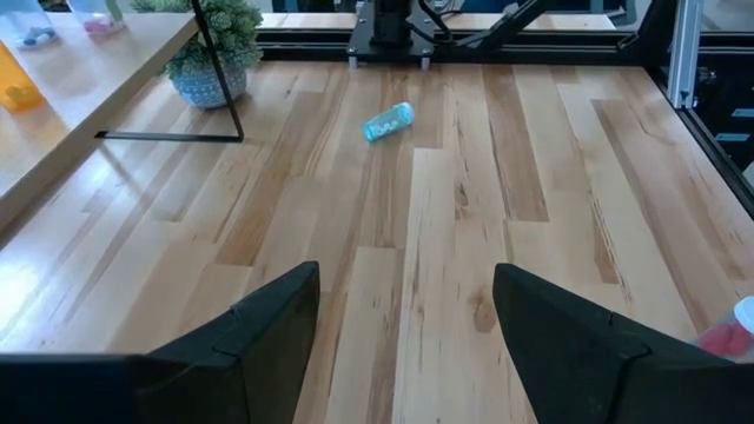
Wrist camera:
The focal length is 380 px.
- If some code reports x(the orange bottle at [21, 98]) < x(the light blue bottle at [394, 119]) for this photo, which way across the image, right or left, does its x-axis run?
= right
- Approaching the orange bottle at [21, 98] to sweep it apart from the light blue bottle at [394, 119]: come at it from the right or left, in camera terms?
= right
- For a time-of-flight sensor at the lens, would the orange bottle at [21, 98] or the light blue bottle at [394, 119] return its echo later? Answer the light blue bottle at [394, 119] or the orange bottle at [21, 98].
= the light blue bottle
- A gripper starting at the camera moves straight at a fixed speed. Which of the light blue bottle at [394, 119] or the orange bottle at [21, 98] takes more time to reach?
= the light blue bottle
